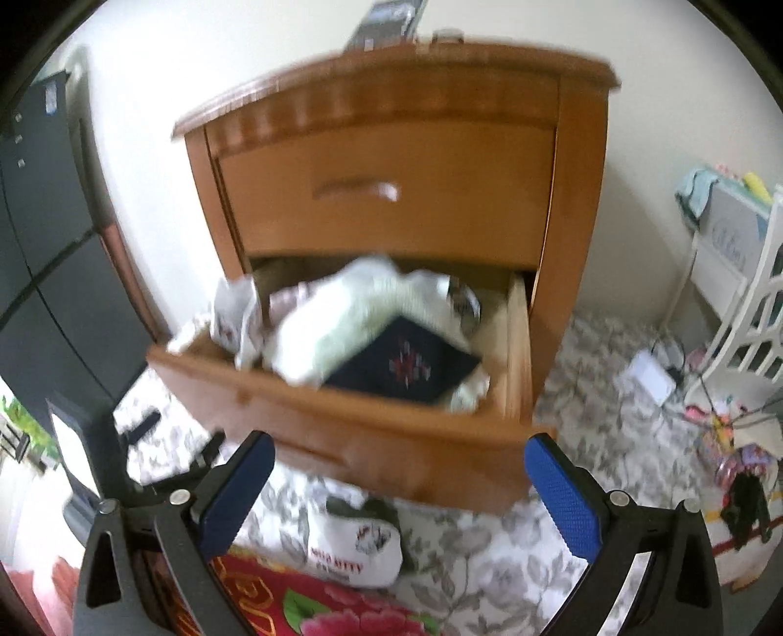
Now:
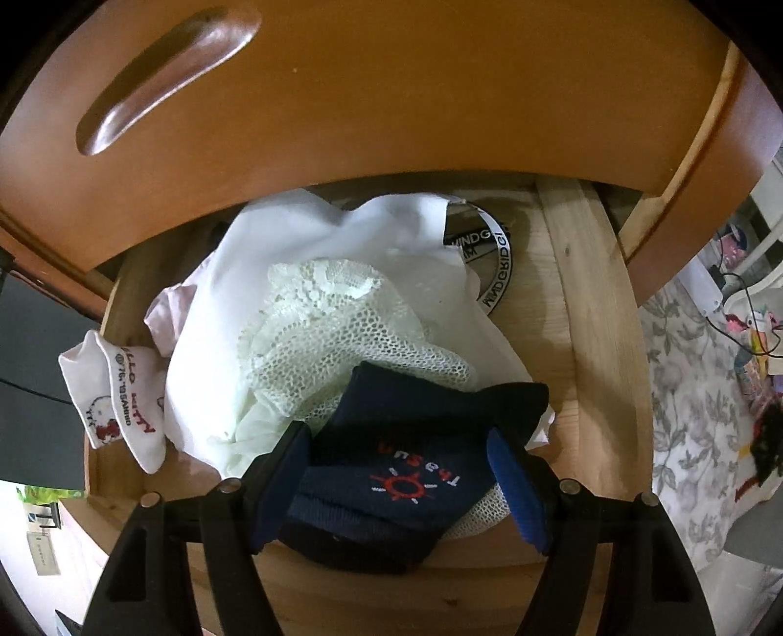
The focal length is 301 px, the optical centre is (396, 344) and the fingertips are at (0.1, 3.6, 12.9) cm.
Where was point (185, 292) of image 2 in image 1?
[308, 289]
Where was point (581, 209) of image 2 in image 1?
[515, 290]
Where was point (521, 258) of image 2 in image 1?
[488, 321]
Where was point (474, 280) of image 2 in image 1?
[458, 319]
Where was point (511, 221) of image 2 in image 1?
[485, 303]
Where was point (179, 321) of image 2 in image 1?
[300, 303]
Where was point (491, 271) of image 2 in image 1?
[470, 324]
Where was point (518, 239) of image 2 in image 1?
[487, 312]
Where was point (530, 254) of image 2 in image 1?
[493, 320]
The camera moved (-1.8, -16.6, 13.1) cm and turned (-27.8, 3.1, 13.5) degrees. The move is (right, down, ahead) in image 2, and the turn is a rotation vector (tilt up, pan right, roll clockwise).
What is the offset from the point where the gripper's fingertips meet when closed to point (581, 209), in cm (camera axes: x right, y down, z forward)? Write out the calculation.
Same point in image 1: (515, 290)
Lens distortion: too large to triangulate
Estimated depth ≈ 13.5 cm
Right of the camera ≈ 10.5 cm
Down from the camera ≈ -7.7 cm
From the fingertips = (right, down, depth) − fingertips = (10.5, -7.7, 13.5) − (0.1, 3.6, 12.9) = (10.4, -11.3, 0.6) cm
If I closed now, would that point be between the fingertips? no
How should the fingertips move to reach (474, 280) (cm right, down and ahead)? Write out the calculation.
Same point in image 1: (458, 319)
Lens distortion: small
Corrected for the turn = (458, 319) rotated by (27.8, -3.1, -13.5) degrees = (423, 139)
Parallax in y = 139 − 280 = -141 px
Pixels from centre = 139 − 344 = -205 px
Depth = (focal length × move down − pixels from centre × move ahead) ÷ parallax = (301 × (-16.6) − (-205) × 13.1) ÷ (-141) = (-4996.6 − (-2685.5)) ÷ (-141) = -2311.1 ÷ (-141) = 16.4 cm
Right of the camera ≈ 4.4 cm
Down from the camera ≈ -3.6 cm
From the fingertips = (right, down, depth) − fingertips = (4.4, -3.6, 16.4) − (0.1, 3.6, 12.9) = (4.3, -7.2, 3.5) cm
If I closed now, would that point be between the fingertips? no
